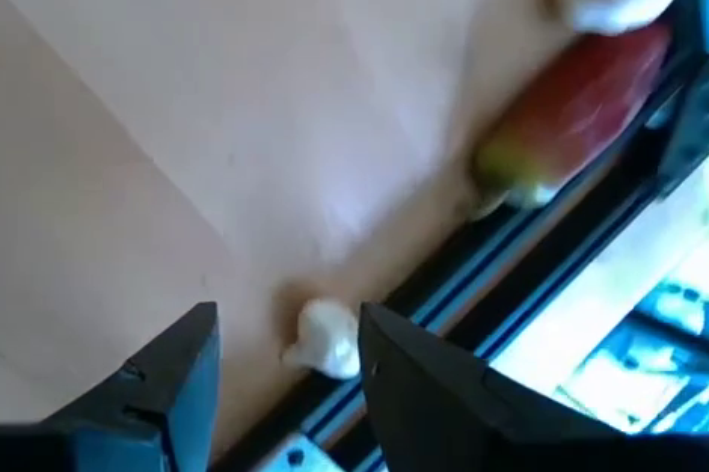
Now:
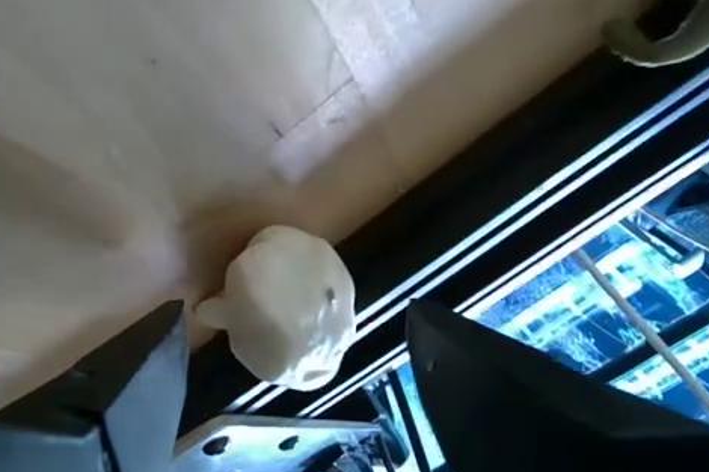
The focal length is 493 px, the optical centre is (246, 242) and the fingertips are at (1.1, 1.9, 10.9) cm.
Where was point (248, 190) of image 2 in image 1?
[307, 274]
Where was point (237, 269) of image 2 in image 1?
[302, 323]
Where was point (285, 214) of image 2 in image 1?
[326, 292]
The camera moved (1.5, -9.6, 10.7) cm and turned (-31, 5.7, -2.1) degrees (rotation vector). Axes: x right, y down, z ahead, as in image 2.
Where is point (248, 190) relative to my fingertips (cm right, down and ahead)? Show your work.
In image 1: (307, 274)
Lens distortion: small
Without the rotation = (307, 274) rotated by (31, -5.7, 2.1) degrees = (265, -10)
Parallax in y = -10 − 190 = -200 px
Pixels from centre = -10 − 242 = -252 px
Depth = (focal length × move down − pixels from centre × move ahead) / parallax = (493 × (-9.6) − (-252) × 10.7) / (-200) = (-4732.8 − (-2696.4)) / (-200) = -2036.4 / (-200) = 10.2 cm
Right of the camera = (x − centre x) × depth / focal length = (248 − 246) × 10.2 / 493 = 0.0 cm
Down from the camera = (y − centre y) × depth / focal length = (190 − 242) × 10.2 / 493 = -1.1 cm
From the fingertips = (right, down, depth) − fingertips = (0.0, -1.1, 10.2) − (1.1, 1.9, 10.9) = (-1.1, -3.0, -0.7) cm
If I closed now, would that point be between the fingertips? no
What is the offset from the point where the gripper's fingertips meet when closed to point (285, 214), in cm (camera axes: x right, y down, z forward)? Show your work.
In image 1: (326, 292)
Lens distortion: small
Without the rotation = (326, 292) rotated by (31, -5.7, 2.1) degrees = (284, 13)
Parallax in y = 13 − 214 = -201 px
Pixels from centre = 13 − 242 = -229 px
Depth = (focal length × move down − pixels from centre × move ahead) / parallax = (493 × (-9.6) − (-229) × 10.7) / (-201) = (-4732.8 − (-2450.3)) / (-201) = -2282.5 / (-201) = 11.4 cm
Right of the camera = (x − centre x) × depth / focal length = (285 − 246) × 11.4 / 493 = 0.9 cm
Down from the camera = (y − centre y) × depth / focal length = (214 − 242) × 11.4 / 493 = -0.6 cm
From the fingertips = (right, down, depth) − fingertips = (0.9, -0.6, 11.4) − (1.1, 1.9, 10.9) = (-0.2, -2.5, 0.5) cm
If I closed now, would that point be between the fingertips? no
